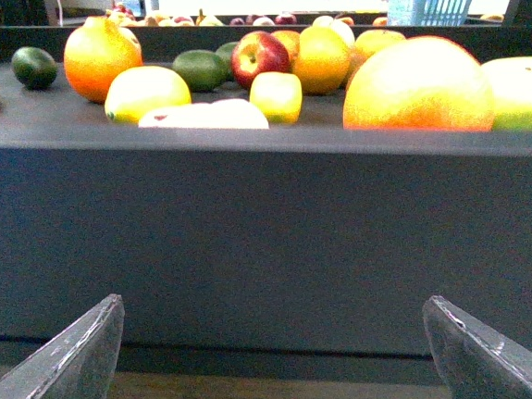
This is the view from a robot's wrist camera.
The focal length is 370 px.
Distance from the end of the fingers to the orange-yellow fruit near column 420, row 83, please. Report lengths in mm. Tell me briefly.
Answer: 179 millimeters, roughly.
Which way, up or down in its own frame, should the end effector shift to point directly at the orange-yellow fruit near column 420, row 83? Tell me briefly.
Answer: Move up.
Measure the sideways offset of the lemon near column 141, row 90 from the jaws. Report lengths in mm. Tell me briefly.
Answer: It's 105 millimeters left.
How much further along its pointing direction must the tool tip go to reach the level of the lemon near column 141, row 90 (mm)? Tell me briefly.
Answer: Roughly 295 millimeters ahead of the tips.
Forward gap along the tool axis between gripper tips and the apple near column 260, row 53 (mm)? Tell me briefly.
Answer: Around 443 millimeters to go.
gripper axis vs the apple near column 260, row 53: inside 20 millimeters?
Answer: no
